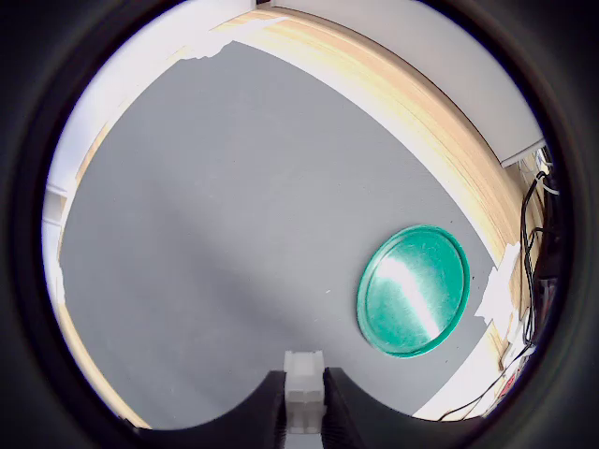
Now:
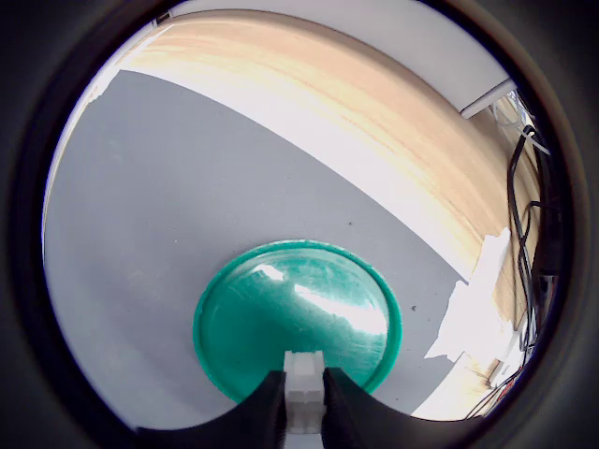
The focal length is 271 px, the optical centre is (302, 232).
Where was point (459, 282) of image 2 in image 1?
[493, 268]
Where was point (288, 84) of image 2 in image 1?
[417, 124]
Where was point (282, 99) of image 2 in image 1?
[415, 134]
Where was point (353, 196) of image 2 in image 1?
[451, 204]
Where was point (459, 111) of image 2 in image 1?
[499, 161]
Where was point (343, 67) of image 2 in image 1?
[443, 120]
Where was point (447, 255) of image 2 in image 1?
[489, 249]
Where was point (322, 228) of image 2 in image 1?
[437, 219]
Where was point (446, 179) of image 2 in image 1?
[490, 204]
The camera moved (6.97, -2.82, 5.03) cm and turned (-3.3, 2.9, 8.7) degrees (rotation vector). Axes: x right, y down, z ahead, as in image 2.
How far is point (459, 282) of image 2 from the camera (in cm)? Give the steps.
Match in image 1: (493, 268)
Lens distortion: too large to triangulate
Estimated depth: about 10.7 cm
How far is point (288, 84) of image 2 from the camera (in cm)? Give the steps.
Match in image 1: (417, 124)
Lens distortion: too large to triangulate
Estimated depth: about 10.9 cm
